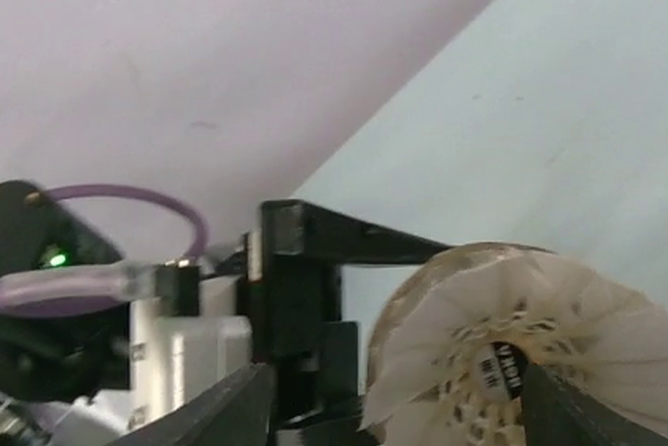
Please report the distance between the fingertips and the shuttlecock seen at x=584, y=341. In centimetres, please.
=> 4.7
